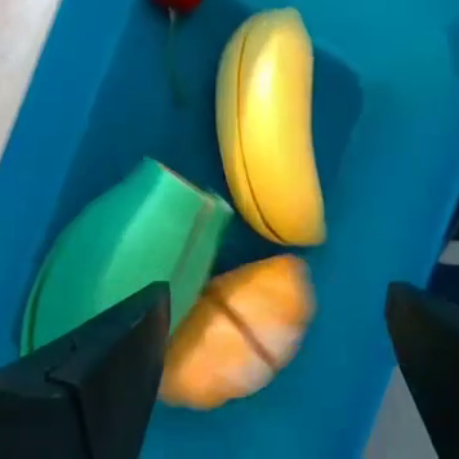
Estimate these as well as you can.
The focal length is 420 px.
<question>In the tool frame, what's the up/down move from the current aim to the banana at (x=264, y=71), in cm? Positive means down.</question>
<answer>-5.8</answer>
<question>Give the along-axis distance from the fingertip plane to the banana at (x=264, y=71). [cm]</question>
<answer>5.9</answer>
<question>State the lateral offset of the banana at (x=264, y=71) with respect to the gripper tips. [cm] Positive means right.</question>
<answer>-0.5</answer>
